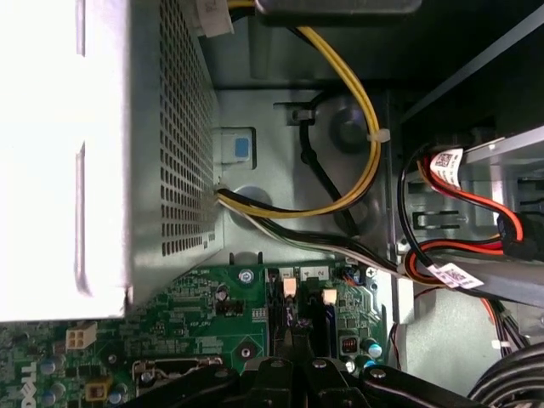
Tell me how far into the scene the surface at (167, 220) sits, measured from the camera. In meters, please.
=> 0.077
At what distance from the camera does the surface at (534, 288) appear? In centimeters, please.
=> 10.1
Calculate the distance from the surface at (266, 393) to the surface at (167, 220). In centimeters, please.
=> 4.9
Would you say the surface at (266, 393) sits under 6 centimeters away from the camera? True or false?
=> false
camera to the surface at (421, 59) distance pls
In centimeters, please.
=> 17.2
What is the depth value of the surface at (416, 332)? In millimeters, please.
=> 211
